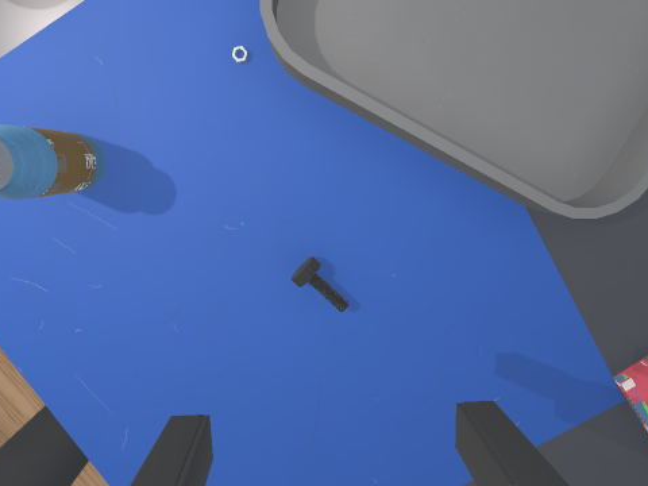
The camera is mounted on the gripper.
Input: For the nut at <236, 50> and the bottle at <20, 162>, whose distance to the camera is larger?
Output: My answer is the nut.
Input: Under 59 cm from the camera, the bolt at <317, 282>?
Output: yep
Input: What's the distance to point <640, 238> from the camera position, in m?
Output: Looks like 0.350 m.
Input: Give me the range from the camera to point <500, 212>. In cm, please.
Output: I'd say 34.2 cm.
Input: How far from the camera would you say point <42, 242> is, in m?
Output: 0.334 m or so.
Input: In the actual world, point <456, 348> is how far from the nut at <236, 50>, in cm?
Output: roughly 28.2 cm
